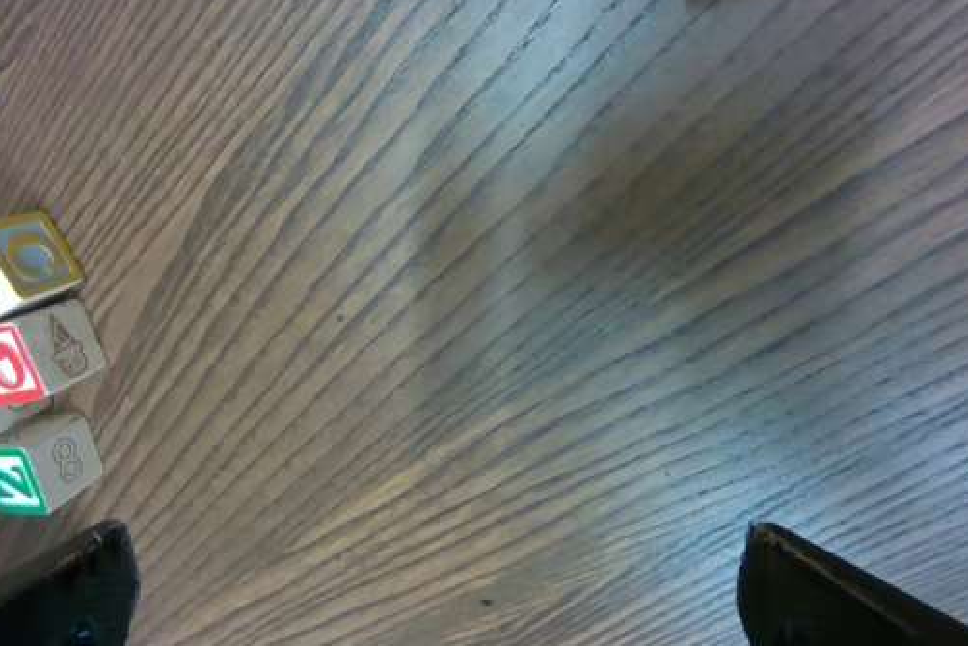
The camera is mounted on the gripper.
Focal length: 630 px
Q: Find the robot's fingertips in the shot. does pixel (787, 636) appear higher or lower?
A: lower
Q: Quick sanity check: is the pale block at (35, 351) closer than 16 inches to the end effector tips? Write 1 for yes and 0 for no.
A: 1
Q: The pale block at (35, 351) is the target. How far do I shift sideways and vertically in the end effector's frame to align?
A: 5.7 inches left, 1.2 inches down
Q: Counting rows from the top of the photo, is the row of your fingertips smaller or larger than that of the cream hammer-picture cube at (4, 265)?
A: larger
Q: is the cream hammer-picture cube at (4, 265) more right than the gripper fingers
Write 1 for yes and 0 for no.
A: 0
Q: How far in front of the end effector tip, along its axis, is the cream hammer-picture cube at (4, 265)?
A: 5.1 inches
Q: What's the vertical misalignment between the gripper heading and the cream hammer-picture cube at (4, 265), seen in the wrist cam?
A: 0.1 inches up
